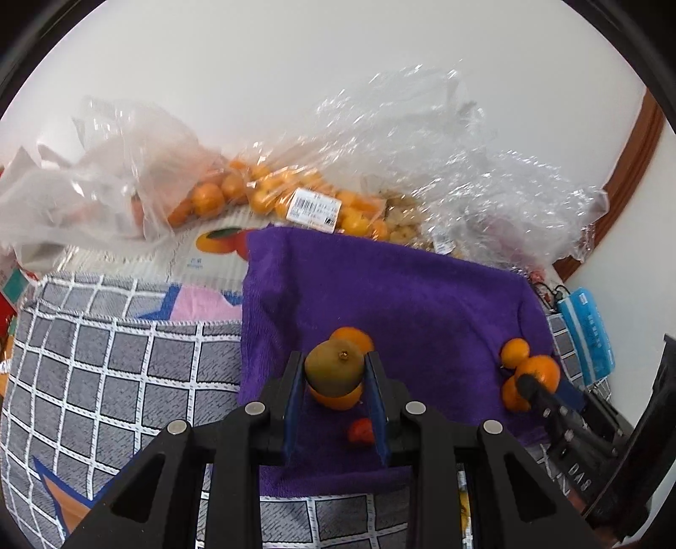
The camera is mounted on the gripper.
closer to camera: the green-brown kiwi seen at column 334, row 366 or the purple towel seen at column 401, row 286? Answer: the green-brown kiwi
Who is nearer to the camera, point column 155, row 461 or point column 290, row 425? Answer: point column 155, row 461
Distance from the purple towel seen at column 401, row 286 to the green-brown kiwi seen at column 334, row 366? Answer: roughly 17.8 centimetres
How far does point column 474, row 416 lie from the point of view of this shot? Answer: roughly 19.3 centimetres
Which one is farther, camera-wise: point column 208, row 439 or point column 341, row 267? Answer: point column 341, row 267
